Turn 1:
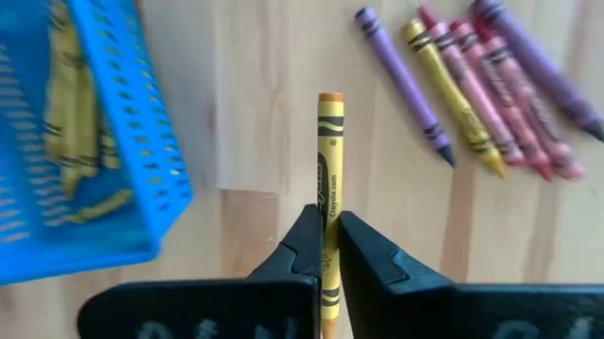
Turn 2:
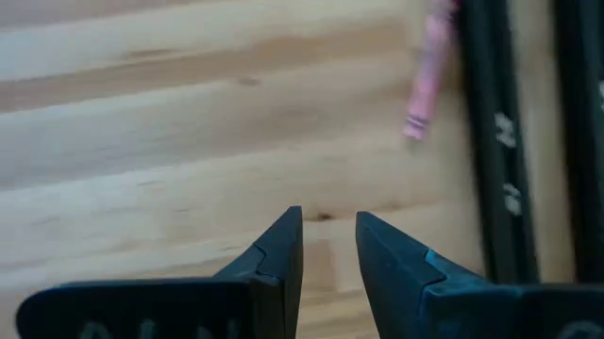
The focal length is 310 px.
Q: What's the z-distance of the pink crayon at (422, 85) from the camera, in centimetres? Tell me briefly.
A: Somewhere near 17.4 cm.
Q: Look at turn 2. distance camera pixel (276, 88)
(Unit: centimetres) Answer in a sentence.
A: I'd estimate 17.5 cm.
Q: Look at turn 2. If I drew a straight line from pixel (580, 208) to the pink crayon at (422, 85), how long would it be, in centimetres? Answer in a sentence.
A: The distance is about 11.4 cm.
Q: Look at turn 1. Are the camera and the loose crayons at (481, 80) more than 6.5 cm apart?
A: Yes
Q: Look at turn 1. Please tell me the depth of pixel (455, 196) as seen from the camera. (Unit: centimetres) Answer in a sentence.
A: Its depth is about 16.6 cm.
